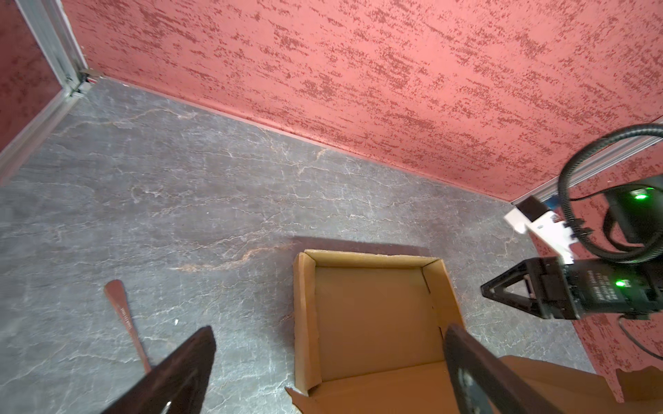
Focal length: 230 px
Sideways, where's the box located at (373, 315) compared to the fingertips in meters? Looks like 0.076 metres to the right.
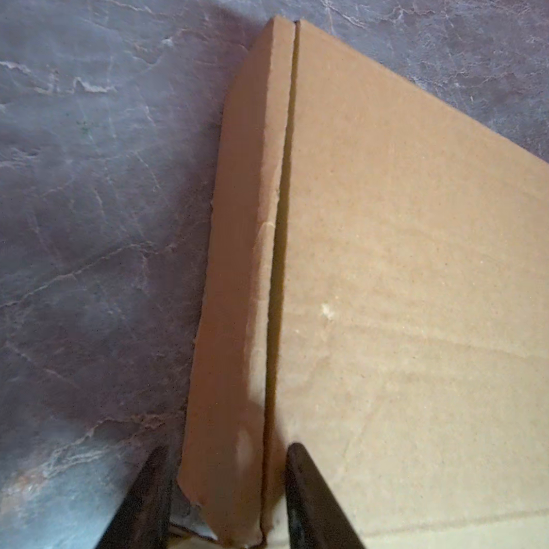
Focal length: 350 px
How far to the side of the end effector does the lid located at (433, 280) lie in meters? Approximately 0.081 metres to the right.
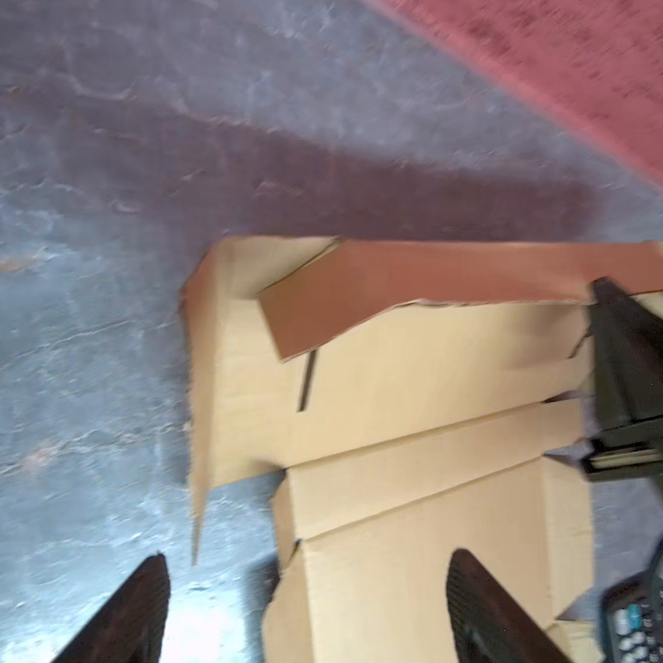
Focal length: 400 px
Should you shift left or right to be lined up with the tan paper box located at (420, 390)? Right for the tan paper box located at (420, 390).
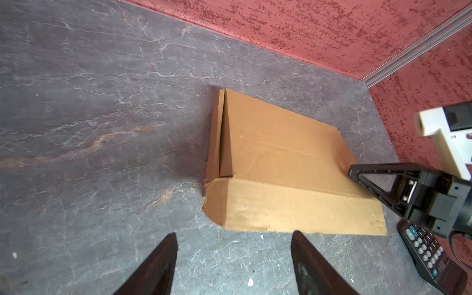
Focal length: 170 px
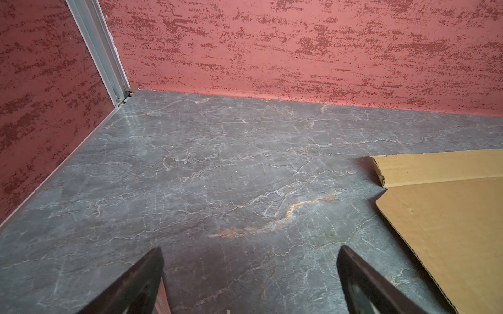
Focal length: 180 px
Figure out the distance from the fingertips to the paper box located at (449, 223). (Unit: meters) Approximately 0.287 metres.
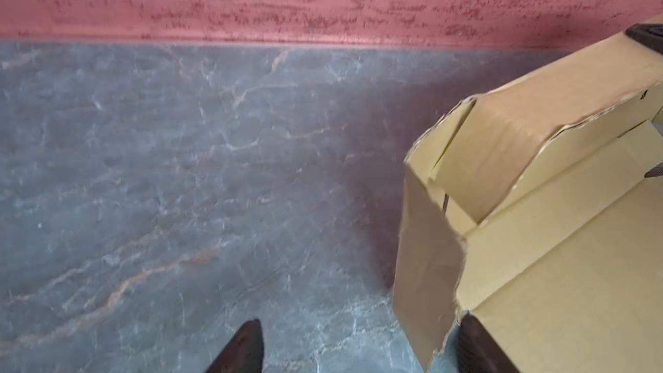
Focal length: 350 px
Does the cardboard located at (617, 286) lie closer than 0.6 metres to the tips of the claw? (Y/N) Y
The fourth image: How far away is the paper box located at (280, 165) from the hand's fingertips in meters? Distance is 0.138 metres.
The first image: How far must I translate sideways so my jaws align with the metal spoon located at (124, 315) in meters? Looks like 0.244 metres to the left.
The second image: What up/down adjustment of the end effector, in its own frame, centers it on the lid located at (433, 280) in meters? I'd say 0.021 metres up.
